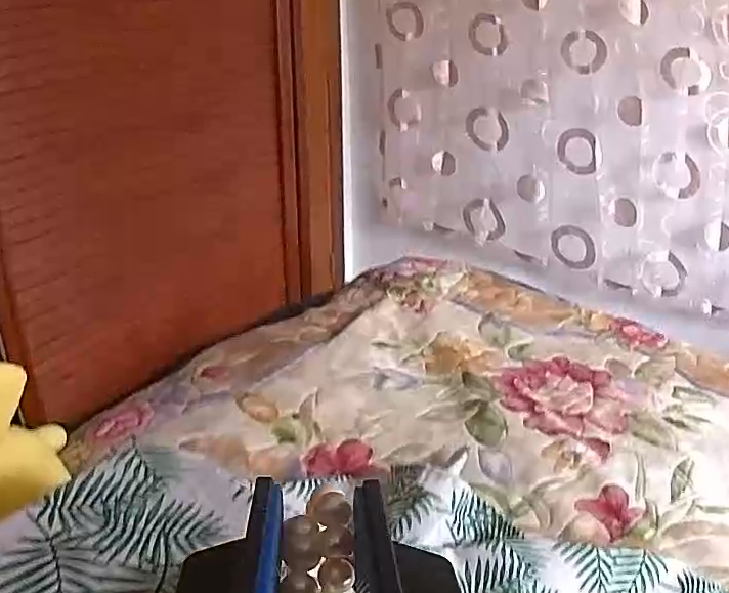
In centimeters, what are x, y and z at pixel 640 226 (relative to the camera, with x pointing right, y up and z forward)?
(88.8, 23.4, 188.9)

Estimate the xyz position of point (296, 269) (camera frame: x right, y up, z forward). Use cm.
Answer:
(-15.9, 6.3, 147.8)

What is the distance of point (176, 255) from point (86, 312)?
0.221 m

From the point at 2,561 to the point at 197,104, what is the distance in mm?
928

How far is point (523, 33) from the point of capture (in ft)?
6.170

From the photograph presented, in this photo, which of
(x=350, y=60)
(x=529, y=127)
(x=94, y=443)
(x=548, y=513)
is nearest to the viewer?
(x=548, y=513)

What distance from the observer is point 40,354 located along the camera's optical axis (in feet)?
3.052

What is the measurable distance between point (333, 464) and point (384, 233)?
162.2 cm

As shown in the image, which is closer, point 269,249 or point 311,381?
point 311,381

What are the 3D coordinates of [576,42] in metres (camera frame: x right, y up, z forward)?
(0.675, 0.804, 1.798)

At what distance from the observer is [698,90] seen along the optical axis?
5.367 ft

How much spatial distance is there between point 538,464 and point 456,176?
1.462m

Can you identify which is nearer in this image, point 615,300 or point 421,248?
point 615,300

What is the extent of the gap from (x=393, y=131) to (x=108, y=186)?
1457mm

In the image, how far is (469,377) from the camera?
3.755 ft

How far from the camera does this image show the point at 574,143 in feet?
6.301

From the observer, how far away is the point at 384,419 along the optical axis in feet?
3.313

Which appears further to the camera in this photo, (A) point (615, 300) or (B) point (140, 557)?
(A) point (615, 300)

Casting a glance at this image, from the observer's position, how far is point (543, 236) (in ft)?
6.860

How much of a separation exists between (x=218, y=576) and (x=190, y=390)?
37.23 inches

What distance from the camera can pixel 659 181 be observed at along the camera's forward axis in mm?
1804

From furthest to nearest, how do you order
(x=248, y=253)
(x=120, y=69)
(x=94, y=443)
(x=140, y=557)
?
(x=248, y=253) > (x=120, y=69) > (x=94, y=443) > (x=140, y=557)

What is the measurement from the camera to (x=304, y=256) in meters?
1.497
